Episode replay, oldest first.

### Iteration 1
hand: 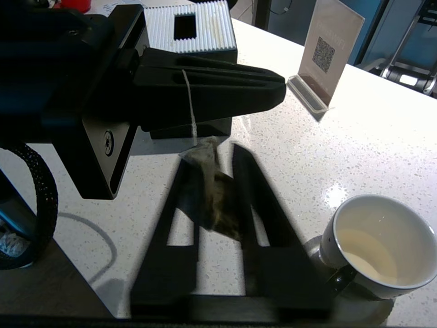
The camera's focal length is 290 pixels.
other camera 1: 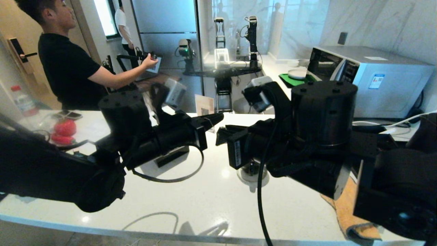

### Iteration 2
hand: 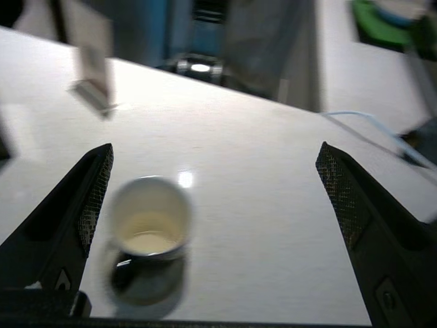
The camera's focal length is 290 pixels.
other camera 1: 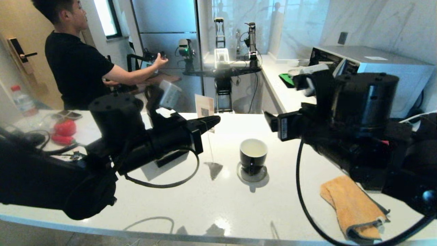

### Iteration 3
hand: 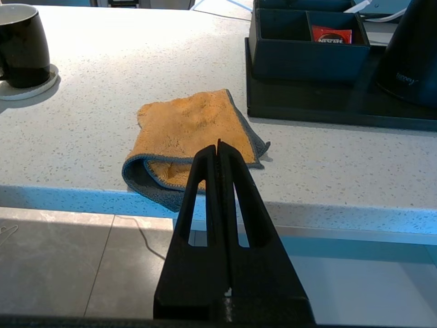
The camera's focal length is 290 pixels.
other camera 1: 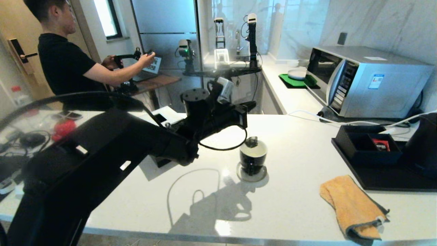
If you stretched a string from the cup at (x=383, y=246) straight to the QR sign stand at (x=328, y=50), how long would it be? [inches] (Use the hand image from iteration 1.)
12.4

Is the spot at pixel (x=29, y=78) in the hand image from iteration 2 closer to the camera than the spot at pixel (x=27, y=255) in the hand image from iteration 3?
yes

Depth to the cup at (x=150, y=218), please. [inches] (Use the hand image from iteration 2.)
12.9

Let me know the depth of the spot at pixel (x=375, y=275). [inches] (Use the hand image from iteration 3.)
46.9

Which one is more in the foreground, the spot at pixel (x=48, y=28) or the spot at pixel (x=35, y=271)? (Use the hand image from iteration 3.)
spot at pixel (x=48, y=28)

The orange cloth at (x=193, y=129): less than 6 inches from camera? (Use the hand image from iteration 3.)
no

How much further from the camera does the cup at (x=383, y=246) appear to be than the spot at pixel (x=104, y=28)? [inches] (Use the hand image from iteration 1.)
6.4

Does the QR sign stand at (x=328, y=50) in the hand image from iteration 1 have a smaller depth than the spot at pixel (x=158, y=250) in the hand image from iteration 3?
yes

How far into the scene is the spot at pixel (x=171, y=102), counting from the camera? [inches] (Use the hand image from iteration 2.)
21.9

